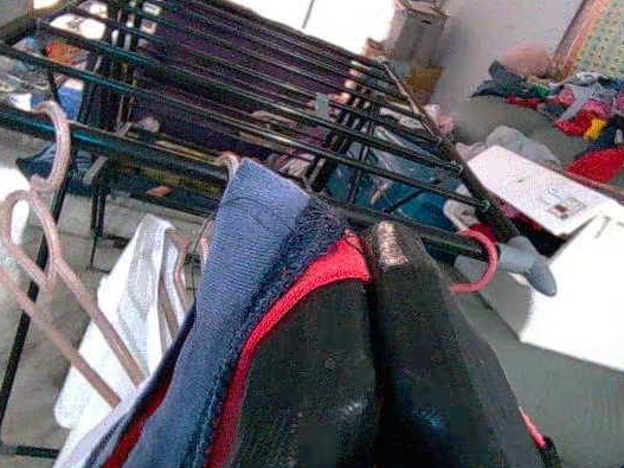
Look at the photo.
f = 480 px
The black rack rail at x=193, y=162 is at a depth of 35cm.
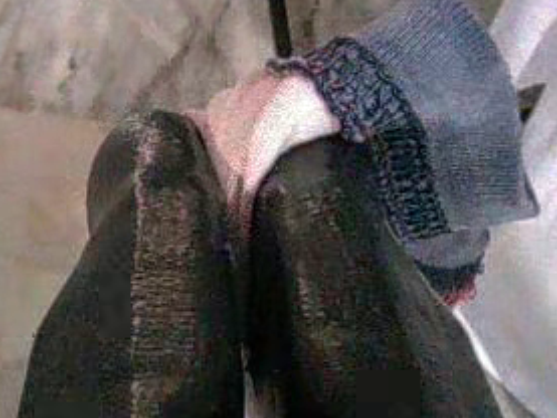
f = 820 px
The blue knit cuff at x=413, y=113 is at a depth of 9cm.
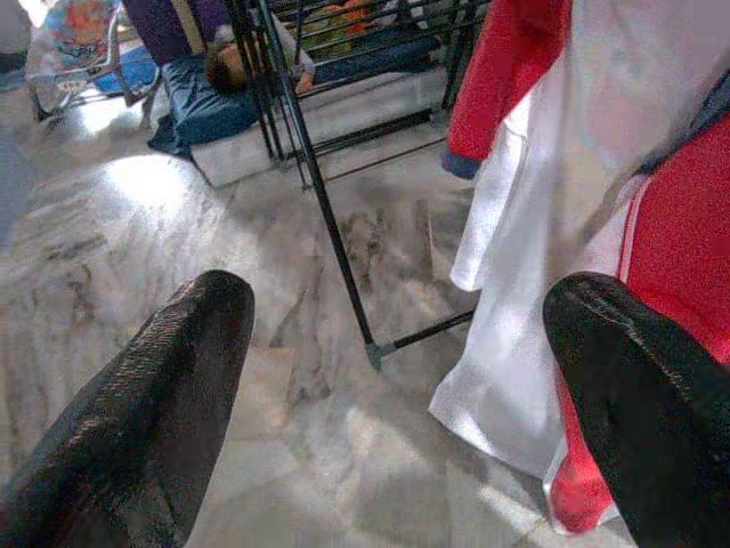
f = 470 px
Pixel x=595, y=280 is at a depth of 9cm.
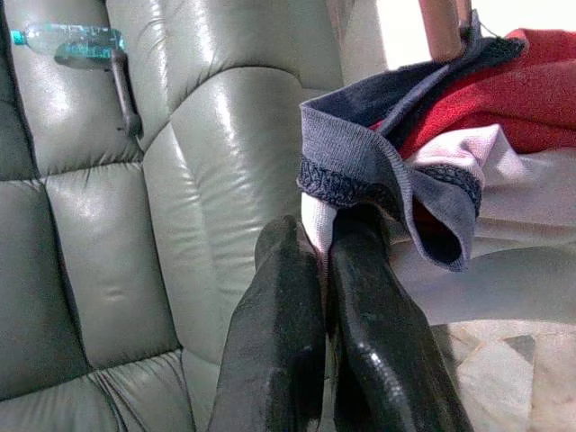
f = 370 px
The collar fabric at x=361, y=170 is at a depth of 7cm.
